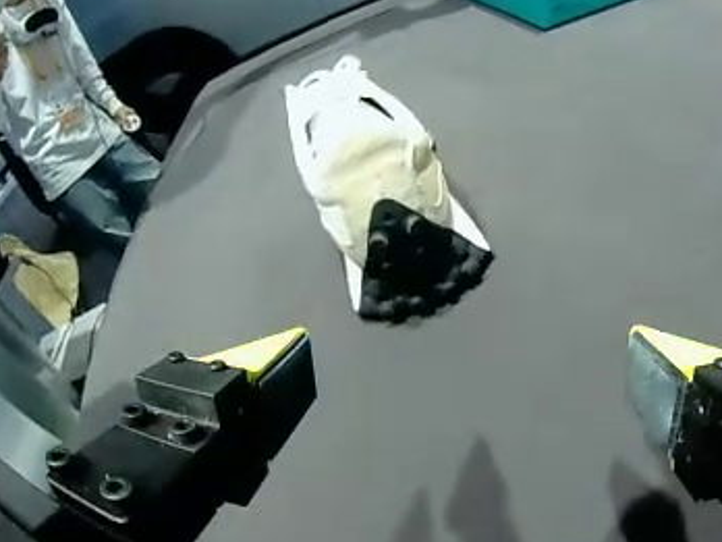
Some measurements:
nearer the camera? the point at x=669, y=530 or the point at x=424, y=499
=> The point at x=669, y=530 is the nearer one.
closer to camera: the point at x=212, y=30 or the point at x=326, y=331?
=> The point at x=326, y=331 is in front.
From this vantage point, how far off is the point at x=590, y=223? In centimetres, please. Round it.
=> It's about 25 cm away.
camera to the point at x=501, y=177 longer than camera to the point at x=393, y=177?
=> yes
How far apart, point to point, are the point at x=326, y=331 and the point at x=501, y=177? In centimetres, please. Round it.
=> About 17 cm, straight-line.
